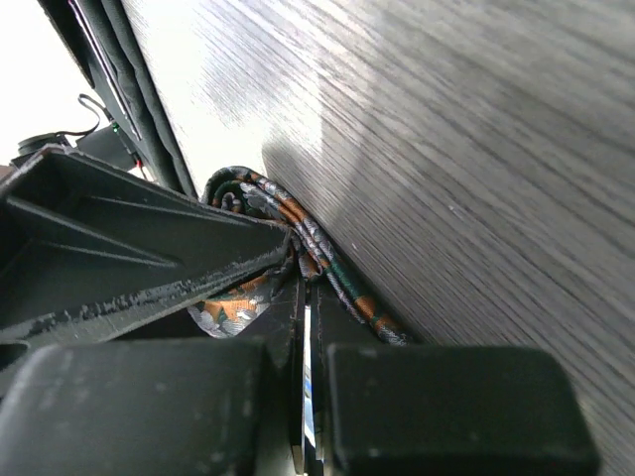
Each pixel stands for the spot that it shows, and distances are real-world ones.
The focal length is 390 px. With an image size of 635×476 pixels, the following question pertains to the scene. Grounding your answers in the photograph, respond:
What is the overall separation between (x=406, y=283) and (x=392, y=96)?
50mm

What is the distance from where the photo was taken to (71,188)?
5.10 inches

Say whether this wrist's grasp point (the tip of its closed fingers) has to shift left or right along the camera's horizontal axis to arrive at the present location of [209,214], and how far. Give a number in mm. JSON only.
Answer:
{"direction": "left", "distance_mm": 34}

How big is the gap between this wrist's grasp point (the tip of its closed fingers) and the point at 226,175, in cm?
5.4

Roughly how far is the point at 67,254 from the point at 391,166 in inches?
3.91

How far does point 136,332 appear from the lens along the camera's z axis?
14.0 centimetres

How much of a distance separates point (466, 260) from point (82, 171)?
0.120 metres

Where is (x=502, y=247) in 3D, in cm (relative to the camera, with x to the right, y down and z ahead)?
(3.1, 0.2, 6.6)

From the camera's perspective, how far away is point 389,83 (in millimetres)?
69

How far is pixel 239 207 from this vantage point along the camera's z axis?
0.499 feet

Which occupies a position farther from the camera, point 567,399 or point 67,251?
point 67,251

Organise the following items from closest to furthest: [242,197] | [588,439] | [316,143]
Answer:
[588,439], [316,143], [242,197]

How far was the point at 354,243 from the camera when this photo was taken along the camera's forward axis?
0.116 metres

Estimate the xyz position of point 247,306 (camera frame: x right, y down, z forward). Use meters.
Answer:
(-0.025, 0.024, 0.136)

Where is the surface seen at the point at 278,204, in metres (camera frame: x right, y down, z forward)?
(-0.015, -0.012, 0.140)

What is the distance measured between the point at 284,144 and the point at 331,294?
0.049 meters

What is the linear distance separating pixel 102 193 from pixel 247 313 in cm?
6.4

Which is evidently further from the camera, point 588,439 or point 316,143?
point 316,143

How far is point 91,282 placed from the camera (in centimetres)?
11.0

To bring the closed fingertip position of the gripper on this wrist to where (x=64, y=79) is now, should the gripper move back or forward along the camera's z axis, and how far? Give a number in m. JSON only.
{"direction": "forward", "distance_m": 0.533}

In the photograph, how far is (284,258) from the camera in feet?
0.431

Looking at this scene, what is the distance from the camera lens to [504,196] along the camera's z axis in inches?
2.37

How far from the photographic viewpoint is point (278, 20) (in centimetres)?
8.8

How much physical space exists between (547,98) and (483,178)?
0.055 feet

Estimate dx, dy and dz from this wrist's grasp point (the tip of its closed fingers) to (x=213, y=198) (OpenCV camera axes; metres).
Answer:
(-0.040, -0.034, 0.008)

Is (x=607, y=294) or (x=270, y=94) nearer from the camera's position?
(x=607, y=294)

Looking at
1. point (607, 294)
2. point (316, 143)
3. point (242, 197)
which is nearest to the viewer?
point (607, 294)
